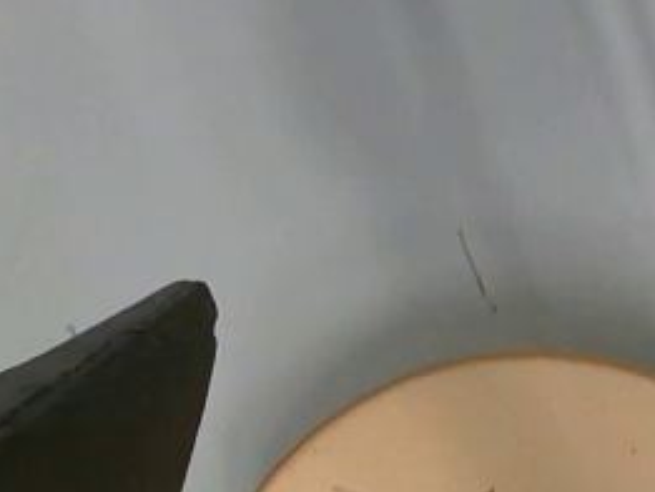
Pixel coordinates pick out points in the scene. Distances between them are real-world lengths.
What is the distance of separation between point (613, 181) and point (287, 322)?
10.7 cm

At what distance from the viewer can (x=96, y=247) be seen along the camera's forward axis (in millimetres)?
313

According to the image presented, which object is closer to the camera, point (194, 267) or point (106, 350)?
point (106, 350)

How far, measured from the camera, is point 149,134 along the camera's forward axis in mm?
290

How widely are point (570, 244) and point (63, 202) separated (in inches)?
6.07

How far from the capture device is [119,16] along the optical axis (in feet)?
0.914

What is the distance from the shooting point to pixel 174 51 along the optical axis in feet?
0.904

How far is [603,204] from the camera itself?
0.242 meters

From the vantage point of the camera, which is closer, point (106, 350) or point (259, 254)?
point (106, 350)

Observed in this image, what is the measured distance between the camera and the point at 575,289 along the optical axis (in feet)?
0.833

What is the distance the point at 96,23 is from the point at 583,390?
0.166 m

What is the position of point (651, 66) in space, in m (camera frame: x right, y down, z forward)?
(0.077, -0.043, 0.223)

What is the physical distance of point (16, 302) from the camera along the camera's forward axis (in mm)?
335

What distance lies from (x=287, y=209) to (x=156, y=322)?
0.149 metres

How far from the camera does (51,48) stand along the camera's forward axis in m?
0.292

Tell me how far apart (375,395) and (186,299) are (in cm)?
13.6

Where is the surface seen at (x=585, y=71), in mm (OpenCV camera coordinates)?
(63, -42, 230)

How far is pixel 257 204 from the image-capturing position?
284mm

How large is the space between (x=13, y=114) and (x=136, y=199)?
45mm

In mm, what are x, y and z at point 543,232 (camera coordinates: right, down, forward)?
(56, -4, 251)

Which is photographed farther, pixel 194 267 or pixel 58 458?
pixel 194 267
